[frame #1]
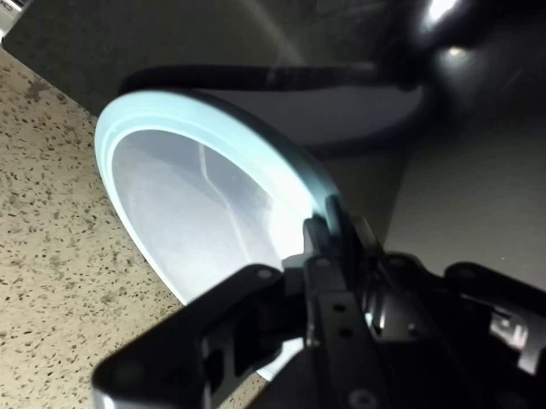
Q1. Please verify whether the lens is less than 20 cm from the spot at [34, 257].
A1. No.

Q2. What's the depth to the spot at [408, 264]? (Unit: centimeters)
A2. 12.9

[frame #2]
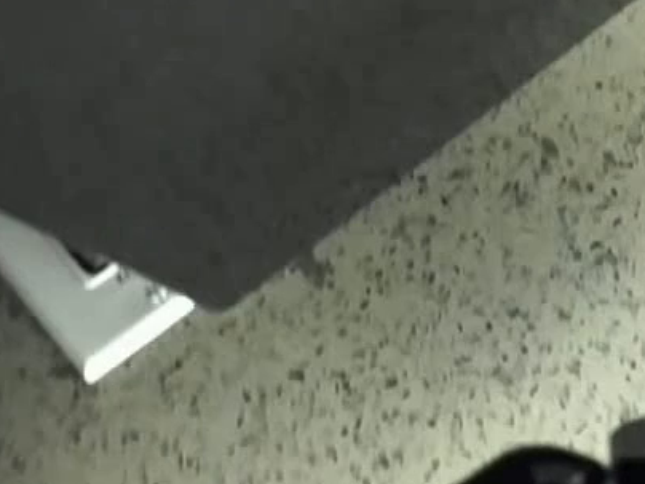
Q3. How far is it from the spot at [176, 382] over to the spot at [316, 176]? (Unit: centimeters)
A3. 10.6

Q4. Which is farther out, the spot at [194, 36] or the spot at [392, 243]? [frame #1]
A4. spot at [392, 243]

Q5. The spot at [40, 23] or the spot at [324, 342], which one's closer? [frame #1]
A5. spot at [324, 342]

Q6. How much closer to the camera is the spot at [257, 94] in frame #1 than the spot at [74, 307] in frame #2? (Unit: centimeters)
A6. 20.6

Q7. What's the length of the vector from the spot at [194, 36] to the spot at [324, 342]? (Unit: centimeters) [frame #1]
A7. 12.8

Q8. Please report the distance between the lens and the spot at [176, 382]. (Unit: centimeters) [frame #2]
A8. 38.8

